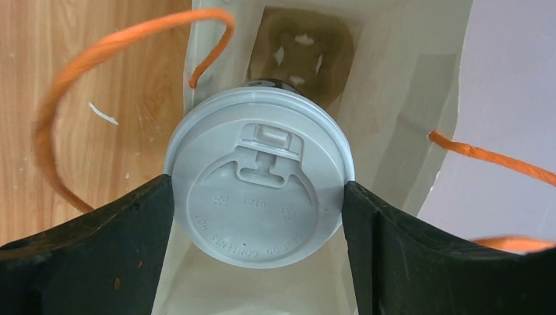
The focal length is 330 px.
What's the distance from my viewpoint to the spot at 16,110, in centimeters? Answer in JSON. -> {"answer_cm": 28.3}
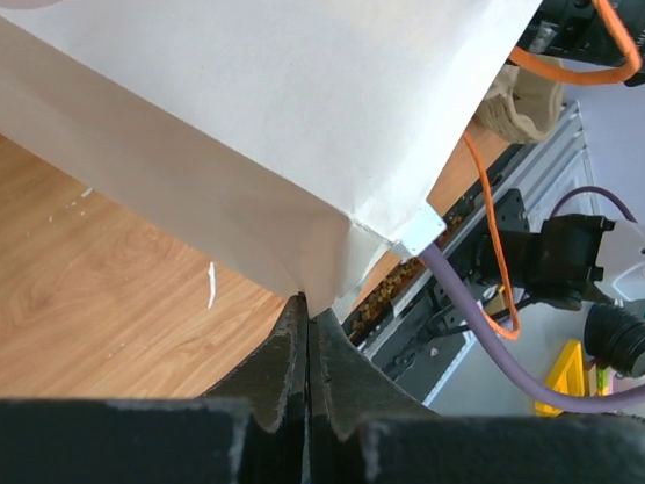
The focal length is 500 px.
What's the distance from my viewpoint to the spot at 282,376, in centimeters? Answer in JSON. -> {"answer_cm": 8.7}
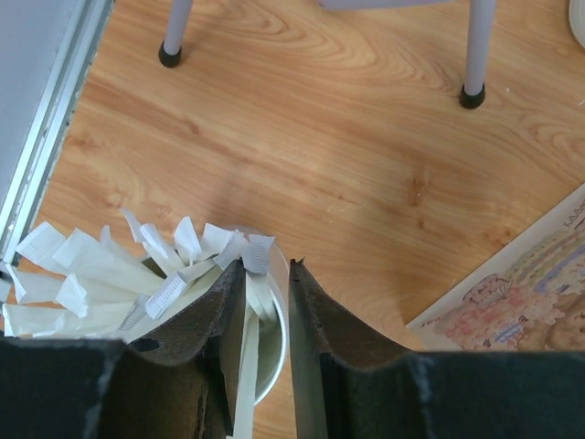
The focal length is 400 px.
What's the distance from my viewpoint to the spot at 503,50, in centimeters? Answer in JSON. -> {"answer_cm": 35.7}
